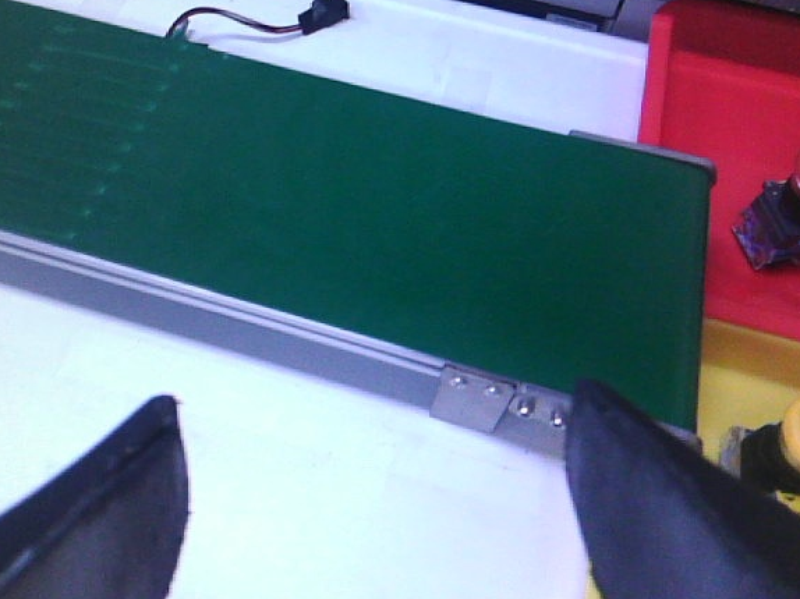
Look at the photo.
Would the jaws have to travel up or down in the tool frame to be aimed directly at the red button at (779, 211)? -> Down
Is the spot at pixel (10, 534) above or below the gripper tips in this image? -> Below
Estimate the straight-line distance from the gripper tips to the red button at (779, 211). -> Around 35.6 cm
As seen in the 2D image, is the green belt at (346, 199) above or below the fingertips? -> Above
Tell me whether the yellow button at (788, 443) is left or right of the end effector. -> Right
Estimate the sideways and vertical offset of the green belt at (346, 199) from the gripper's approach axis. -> Left: 1.7 cm; down: 2.6 cm
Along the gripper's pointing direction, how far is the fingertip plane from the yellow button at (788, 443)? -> Around 14.8 cm
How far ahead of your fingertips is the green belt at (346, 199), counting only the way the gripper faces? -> Around 23.8 cm
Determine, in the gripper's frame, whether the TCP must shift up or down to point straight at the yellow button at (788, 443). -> Down
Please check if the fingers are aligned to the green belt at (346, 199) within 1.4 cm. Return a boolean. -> False
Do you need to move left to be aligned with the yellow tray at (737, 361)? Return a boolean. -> False
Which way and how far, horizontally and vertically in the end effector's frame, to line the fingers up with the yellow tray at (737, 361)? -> Right: 19.5 cm; down: 11.6 cm
